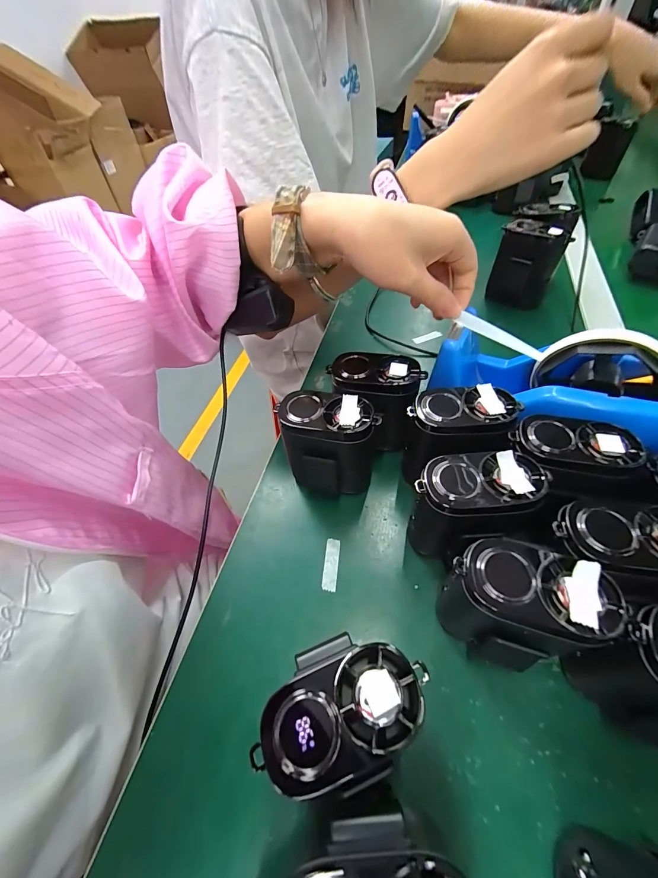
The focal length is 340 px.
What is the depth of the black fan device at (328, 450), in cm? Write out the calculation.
Edges: (328, 393), (328, 497)
Actual size ≈ 7.9 cm
Size in pixels = 497 - 393 = 104 px
Distance from the camera = focal length * actual size / size in pixels = 340 * 7.9 / 104 = 25.8 cm
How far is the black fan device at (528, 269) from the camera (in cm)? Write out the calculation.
Edges: (541, 220), (515, 309)
Actual size ≈ 10.9 cm
Size in pixels = sqrt((541 - 515)^2 + (309 - 220)^2) = 93 px
Distance from the camera = focal length * actual size / size in pixels = 340 * 10.9 / 93 = 39.8 cm
